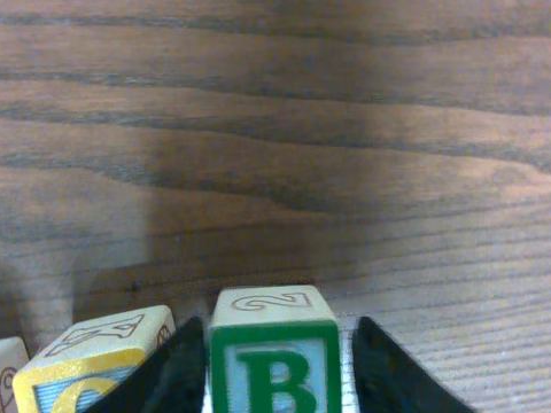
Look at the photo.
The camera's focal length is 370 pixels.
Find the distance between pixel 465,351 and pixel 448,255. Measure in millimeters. roughly 33 mm
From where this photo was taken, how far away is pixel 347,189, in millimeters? roughly 116 mm
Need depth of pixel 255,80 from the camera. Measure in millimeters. roughly 111 mm
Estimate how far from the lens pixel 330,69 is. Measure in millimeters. roughly 113 mm
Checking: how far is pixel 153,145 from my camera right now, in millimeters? roughly 109 mm
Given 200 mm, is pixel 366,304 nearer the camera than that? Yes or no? yes
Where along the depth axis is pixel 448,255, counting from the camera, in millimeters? roughly 120 mm
